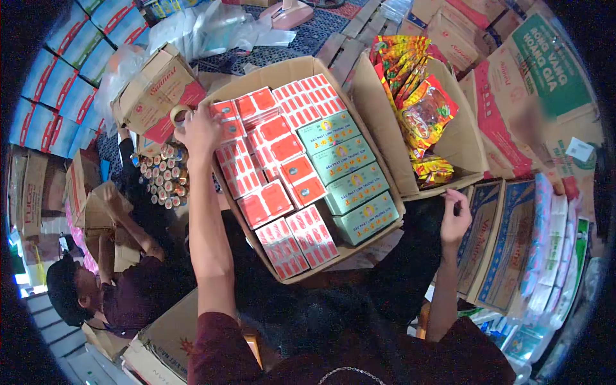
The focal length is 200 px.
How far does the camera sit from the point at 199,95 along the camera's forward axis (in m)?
0.65

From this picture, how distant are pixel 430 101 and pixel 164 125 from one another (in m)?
0.93

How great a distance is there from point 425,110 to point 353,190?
32.6cm

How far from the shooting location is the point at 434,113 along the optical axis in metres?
0.45

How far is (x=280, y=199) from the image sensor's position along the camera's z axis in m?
0.44

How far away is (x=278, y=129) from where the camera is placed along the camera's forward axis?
0.45 metres

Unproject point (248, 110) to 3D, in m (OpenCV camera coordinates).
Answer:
(-0.154, -0.215, 0.465)

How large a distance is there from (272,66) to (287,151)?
0.24 m

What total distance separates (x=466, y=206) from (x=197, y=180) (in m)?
0.57

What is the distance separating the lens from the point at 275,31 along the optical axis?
96.0 cm

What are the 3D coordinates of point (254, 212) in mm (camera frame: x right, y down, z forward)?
(-122, 44, 435)

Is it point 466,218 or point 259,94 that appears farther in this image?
point 259,94

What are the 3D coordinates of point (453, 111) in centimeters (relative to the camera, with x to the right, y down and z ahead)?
(47.5, -26.6, 47.6)

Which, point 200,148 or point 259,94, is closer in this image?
point 200,148

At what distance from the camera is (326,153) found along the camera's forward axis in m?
0.45

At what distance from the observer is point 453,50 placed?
1.684 feet

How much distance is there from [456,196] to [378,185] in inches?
7.64

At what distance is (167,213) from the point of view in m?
0.77

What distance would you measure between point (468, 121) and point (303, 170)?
540 mm

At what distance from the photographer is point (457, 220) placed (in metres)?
0.34
